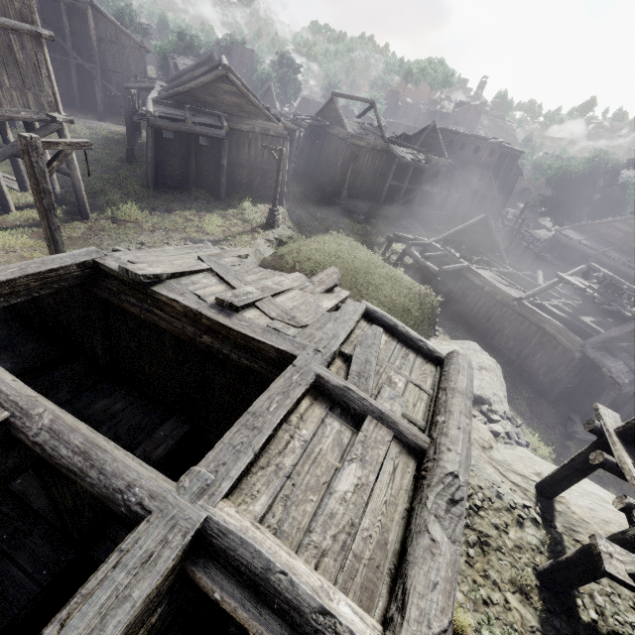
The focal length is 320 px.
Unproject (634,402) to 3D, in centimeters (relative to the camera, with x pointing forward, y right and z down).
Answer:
(1878, 1875, 502)

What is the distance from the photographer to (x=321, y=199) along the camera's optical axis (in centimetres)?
3425

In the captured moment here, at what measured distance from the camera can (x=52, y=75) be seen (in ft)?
43.0

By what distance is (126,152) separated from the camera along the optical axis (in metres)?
26.2

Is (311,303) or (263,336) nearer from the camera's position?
(263,336)

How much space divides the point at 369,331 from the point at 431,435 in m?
1.87

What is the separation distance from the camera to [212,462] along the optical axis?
10.1 ft

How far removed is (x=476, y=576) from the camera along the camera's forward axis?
20.0 feet

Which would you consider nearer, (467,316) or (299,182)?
(467,316)

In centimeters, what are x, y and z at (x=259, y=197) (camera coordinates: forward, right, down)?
(2545, -465, -958)

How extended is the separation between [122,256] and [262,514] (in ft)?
17.4

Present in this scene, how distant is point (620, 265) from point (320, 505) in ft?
127

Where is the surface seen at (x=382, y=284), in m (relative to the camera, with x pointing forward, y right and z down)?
(17.20, 3.52, -1.80)

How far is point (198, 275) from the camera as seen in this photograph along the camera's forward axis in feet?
20.3

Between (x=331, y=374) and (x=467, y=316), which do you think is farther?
(x=467, y=316)

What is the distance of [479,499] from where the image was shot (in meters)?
7.38

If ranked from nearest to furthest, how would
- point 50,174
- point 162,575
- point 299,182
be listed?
point 162,575, point 50,174, point 299,182

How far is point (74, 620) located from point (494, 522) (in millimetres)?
7849

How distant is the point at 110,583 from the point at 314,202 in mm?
33903

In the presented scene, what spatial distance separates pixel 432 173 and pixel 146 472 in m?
42.8

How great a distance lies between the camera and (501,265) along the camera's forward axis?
28141 mm

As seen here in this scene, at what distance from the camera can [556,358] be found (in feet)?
60.7

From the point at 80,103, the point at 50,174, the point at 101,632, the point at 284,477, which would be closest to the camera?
the point at 101,632
